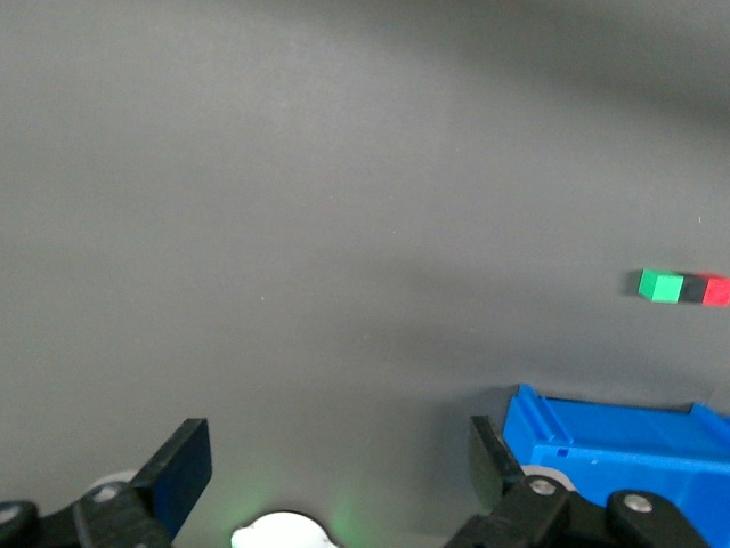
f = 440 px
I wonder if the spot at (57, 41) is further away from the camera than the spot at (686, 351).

No

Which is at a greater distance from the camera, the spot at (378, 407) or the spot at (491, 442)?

spot at (378, 407)

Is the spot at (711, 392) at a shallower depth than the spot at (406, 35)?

No

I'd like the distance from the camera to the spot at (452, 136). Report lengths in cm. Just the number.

57.6

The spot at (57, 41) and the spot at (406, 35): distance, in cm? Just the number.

44.2

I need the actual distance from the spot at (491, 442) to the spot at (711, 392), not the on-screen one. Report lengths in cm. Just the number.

73.3

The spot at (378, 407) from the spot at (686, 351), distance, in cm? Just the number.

46.6

